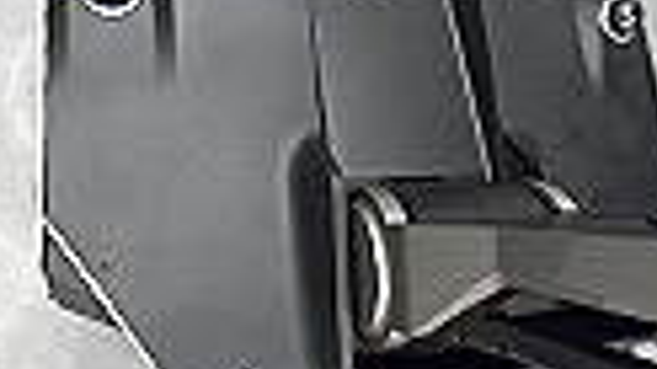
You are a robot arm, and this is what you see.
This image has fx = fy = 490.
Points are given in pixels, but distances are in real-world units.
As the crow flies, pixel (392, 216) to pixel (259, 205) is 11.7 centimetres.
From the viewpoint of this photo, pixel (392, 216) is 35.8 centimetres away.
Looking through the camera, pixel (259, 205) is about 40.8 centimetres away.
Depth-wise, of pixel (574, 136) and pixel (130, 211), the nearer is pixel (130, 211).
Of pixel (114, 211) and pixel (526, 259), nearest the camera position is pixel (526, 259).
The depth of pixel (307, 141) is 42.9 centimetres.
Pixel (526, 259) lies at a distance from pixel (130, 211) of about 29.2 centimetres.
